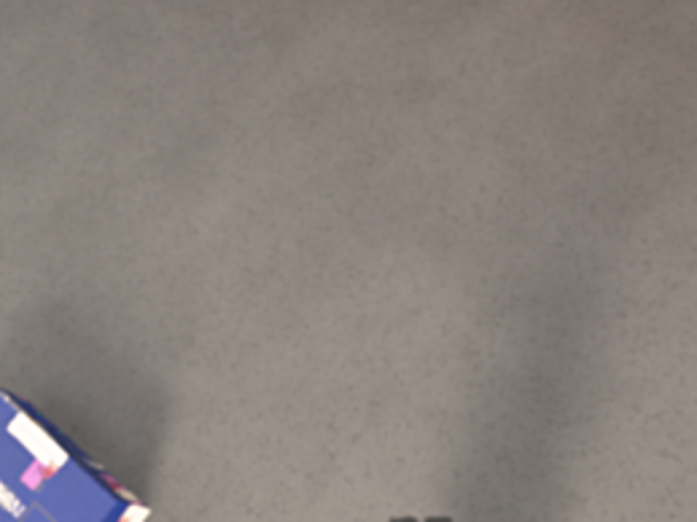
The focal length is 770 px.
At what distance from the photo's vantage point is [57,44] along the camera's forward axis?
0.780 m

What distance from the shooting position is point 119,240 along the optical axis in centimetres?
63.4

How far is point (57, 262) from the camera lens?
2.115 feet

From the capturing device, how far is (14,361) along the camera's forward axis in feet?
2.003

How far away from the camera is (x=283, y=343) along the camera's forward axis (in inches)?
21.18

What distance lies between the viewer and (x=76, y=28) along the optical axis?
0.782m

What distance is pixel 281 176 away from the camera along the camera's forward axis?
2.000 feet
